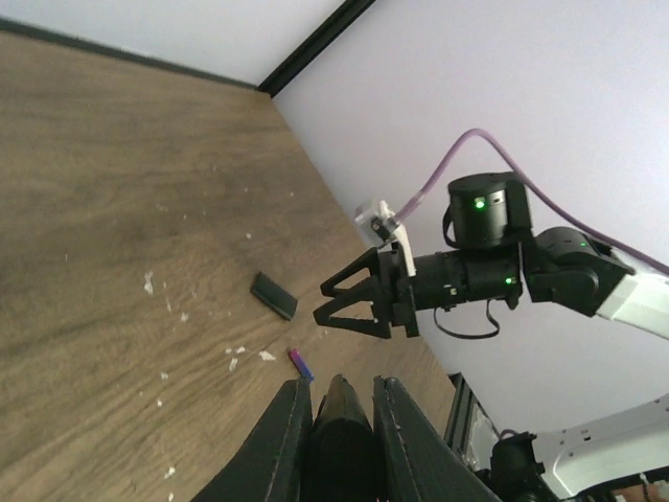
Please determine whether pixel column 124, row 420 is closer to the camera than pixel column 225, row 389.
yes
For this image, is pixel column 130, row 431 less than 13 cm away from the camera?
no
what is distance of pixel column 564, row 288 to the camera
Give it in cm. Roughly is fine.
37 cm
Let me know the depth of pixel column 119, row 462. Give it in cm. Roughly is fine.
28 cm
